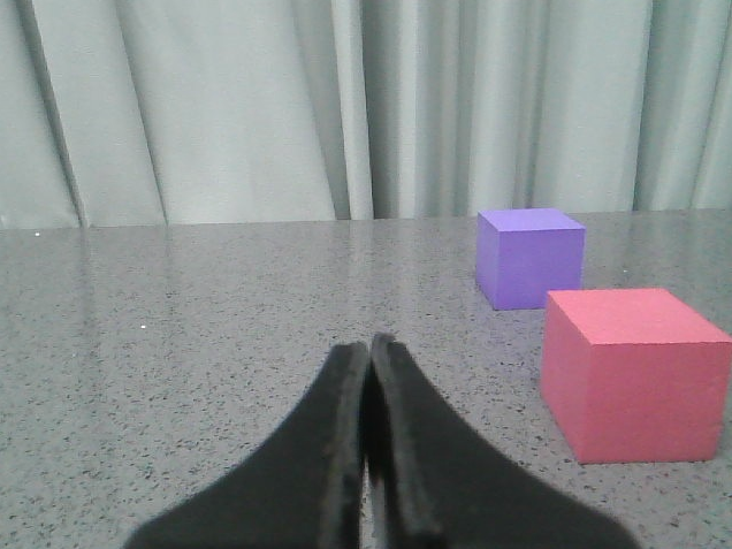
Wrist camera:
The spot at pixel column 51, row 237 appears at a camera distance of 24.5 inches.
Of the spot at pixel column 142, row 422 and the spot at pixel column 277, row 94, the shallower in depth is the spot at pixel column 142, row 422.
The Euclidean distance from the spot at pixel column 625, row 121 to the spot at pixel column 548, row 170 measures 3.8 inches.
The spot at pixel column 65, row 498 sits 9.6 inches from the camera.
